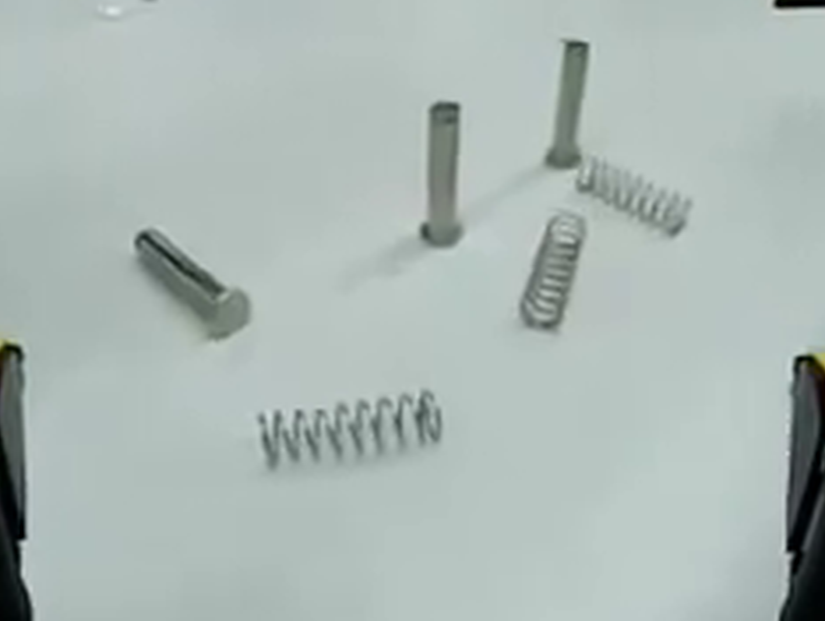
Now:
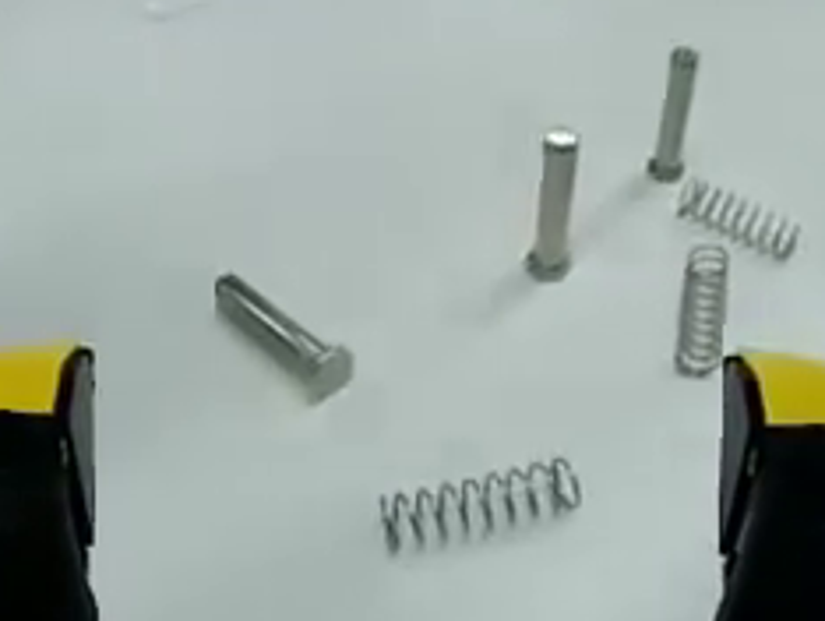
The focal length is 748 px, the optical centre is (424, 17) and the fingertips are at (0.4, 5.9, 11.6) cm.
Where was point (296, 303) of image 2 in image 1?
[203, 256]
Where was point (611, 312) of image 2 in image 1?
[494, 273]
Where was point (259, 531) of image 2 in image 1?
[154, 443]
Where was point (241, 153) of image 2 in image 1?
[172, 135]
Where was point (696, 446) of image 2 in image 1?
[562, 390]
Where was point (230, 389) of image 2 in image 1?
[141, 326]
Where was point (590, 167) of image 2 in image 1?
[483, 148]
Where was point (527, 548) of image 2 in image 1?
[392, 469]
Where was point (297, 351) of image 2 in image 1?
[200, 294]
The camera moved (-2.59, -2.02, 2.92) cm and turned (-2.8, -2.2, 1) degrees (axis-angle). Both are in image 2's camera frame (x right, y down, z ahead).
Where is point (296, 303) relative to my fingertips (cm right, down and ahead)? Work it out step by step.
Same point in image 1: (203, 256)
Lens distortion: large, but it has little effect on this depth
Corrected for the turn = (203, 256) rotated by (2.8, 2.2, -1) degrees = (241, 218)
Disparity in y = 218 - 303 = -85 px
Pixels from centre = 218 - 17 = 201 px
Depth = (focal length * move down - pixels from centre * move ahead) / disparity = (748 * (-2.02) - 201 * 2.92) / (-85) = (-1510.96 - 586.92) / (-85) = -2097.88 / (-85) = 24.7 cm
Right of the camera: about -4.5 cm
Down from the camera: about 10.1 cm
From the fingertips = (right, down, depth) - fingertips = (-4.5, 10.1, 24.7) - (0.4, 5.9, 11.6) = (-4.9, 4.2, 13.1) cm
Between the fingers? no
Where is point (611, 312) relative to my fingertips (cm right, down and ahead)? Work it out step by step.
Same point in image 1: (494, 273)
Lens distortion: too large to triangulate
Estimated depth: about 23.8 cm
Right of the camera: about 6.4 cm
Down from the camera: about 10.2 cm
From the fingertips = (right, down, depth) - fingertips = (6.4, 10.2, 23.8) - (0.4, 5.9, 11.6) = (6.0, 4.3, 12.2) cm
Between the fingers? no
